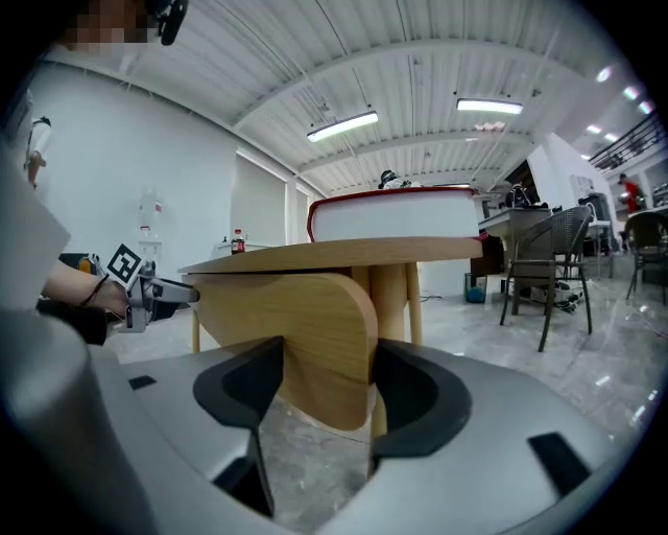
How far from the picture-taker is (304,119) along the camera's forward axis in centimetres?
212.4

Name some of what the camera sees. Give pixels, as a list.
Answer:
- rounded wooden end panel (325, 333)

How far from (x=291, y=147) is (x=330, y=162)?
896 mm

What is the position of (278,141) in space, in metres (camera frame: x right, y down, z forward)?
(-1.053, -2.424, 2.606)

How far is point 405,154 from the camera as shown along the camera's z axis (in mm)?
3078

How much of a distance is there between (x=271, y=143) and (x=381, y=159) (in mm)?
2524

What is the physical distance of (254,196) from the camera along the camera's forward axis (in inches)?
107.48

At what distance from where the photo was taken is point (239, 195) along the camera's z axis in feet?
7.91

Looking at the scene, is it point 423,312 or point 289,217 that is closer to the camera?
point 423,312

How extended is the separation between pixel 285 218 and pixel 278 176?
3.338 ft

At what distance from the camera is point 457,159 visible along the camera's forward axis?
2.91 meters

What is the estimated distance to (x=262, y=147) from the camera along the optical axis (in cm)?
249.5

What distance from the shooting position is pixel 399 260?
0.08 metres

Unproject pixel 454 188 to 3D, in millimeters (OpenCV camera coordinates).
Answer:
(116, -71, 119)

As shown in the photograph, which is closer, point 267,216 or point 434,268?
point 434,268

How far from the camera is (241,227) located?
8.157 ft

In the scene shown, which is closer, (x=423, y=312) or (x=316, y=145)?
(x=423, y=312)

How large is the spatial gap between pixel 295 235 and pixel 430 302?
3.12 m
